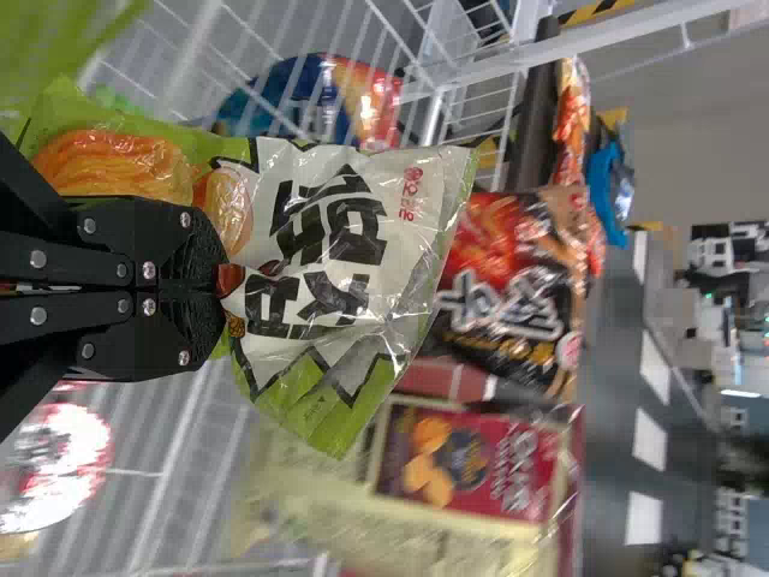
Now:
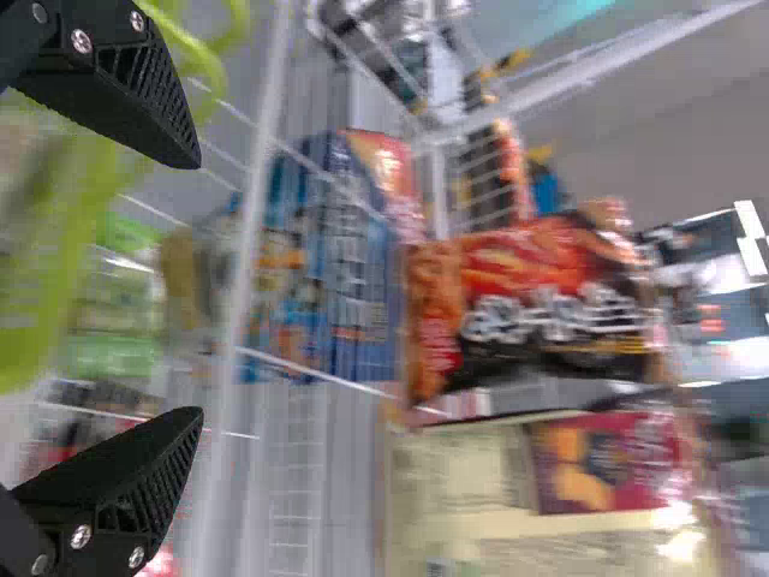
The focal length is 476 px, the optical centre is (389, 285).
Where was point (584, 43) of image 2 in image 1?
out of view
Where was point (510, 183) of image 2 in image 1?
[564, 145]
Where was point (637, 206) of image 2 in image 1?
[712, 196]
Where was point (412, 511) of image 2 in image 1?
[262, 456]
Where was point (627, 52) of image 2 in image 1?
[663, 18]
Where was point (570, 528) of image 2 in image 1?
[401, 514]
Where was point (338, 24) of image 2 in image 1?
out of view
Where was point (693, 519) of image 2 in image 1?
[534, 539]
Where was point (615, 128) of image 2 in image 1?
[710, 103]
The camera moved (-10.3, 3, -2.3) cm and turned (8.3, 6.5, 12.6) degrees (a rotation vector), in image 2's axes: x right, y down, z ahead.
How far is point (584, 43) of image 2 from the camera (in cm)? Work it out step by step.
Match in image 1: out of view, so can't triangulate
Estimated depth ≈ 207.6 cm
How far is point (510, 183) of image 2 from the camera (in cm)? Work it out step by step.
Match in image 1: (564, 145)
Lens distortion: small
Without the rotation = (564, 145) rotated by (-8.3, -6.5, -12.6) degrees = (476, 193)
Parallax in x = 476 - 510 = -34 px
Pixels from centre = 476 - 389 = 87 px
Depth = (focal length × move right - pixels from centre × move ahead) / parallax = (476 × (-10.3) - 87 × (-2.3)) / (-34) = (-4902.8 - (-200.1)) / (-34) = -4702.7 / (-34) = 138.3 cm
